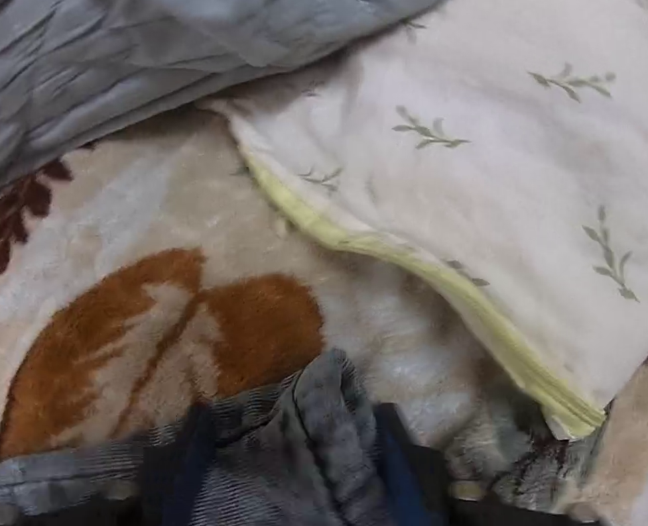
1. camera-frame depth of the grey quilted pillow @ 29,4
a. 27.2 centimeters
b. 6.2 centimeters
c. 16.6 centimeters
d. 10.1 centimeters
d
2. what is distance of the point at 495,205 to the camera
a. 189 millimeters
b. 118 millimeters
b
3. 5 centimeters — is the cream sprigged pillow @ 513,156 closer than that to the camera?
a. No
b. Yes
a
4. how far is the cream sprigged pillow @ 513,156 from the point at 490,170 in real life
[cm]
0.9 centimeters
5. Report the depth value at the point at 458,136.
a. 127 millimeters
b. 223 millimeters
a
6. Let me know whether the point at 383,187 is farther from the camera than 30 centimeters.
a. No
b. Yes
a
